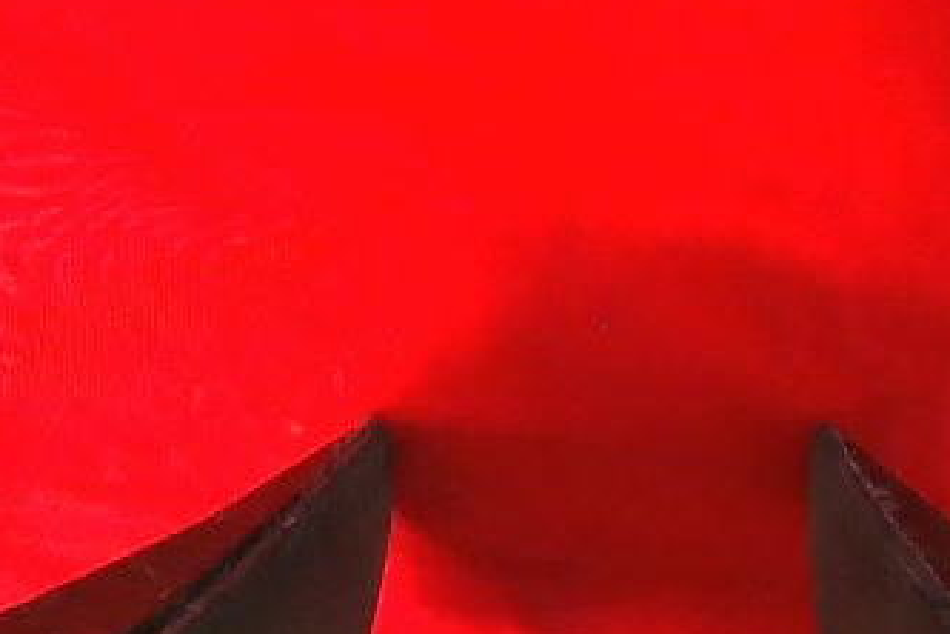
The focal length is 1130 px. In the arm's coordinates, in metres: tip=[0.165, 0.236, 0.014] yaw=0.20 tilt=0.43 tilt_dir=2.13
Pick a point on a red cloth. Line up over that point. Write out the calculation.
Red cloth: at (549, 55)
Spot straight below the gripper: (595, 453)
Offset right in the picture: about -0.005 m
Offset up in the picture: about 0.053 m
Picture right, in the arm's axes = (cos(yaw), sin(yaw)) = (cos(0.20), sin(0.20)) = (0.980, 0.199)
Picture up, in the arm's axes = (-sin(yaw), cos(yaw)) = (-0.199, 0.980)
Move = offset right * picture right + offset up * picture up = -0.005 * (0.980, 0.199) + 0.053 * (-0.199, 0.980) = (-0.015, 0.051) m
Target = tip + move = (0.165, 0.236) + (-0.015, 0.051) = (0.150, 0.287) m
Distance to move = sqrt((-0.015)^2 + 0.051^2) = 0.053 m
Lined up to begin with (within 0.02 m)? 0.053 >= 0.02, so no
